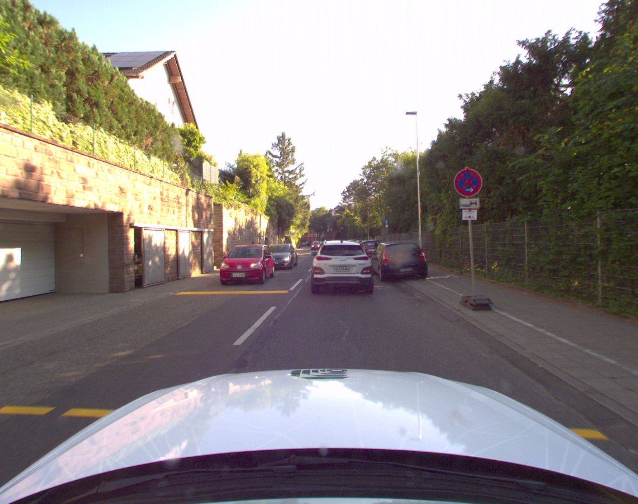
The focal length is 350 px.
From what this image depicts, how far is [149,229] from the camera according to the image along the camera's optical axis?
476 inches

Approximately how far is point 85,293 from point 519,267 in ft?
42.0

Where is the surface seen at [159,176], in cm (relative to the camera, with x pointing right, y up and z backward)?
(-687, 324, -1468)

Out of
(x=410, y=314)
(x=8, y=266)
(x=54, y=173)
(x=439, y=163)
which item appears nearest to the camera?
(x=410, y=314)

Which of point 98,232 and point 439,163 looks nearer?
point 98,232

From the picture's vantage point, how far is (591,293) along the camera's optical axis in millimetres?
7241

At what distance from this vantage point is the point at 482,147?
10614 millimetres

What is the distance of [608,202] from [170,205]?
13450 millimetres

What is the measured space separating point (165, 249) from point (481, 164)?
11575mm

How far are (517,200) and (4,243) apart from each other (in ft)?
47.1

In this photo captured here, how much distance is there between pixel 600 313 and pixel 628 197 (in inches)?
82.6

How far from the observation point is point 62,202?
8339 mm

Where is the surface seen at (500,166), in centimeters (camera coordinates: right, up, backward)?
(544, 255, -1046)

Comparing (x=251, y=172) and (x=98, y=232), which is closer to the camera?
(x=98, y=232)

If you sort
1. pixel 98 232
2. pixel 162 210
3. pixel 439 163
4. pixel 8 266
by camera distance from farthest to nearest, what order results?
pixel 439 163 → pixel 162 210 → pixel 98 232 → pixel 8 266

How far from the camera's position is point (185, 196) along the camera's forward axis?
15.0 metres

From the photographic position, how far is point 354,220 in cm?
7796

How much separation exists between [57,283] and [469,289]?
41.2 ft

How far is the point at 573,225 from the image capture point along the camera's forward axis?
755 cm

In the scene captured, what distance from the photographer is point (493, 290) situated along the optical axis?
30.8 ft

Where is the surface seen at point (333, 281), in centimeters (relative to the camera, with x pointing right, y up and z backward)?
(38, -77, -940)

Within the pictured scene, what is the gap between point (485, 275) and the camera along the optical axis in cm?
1203
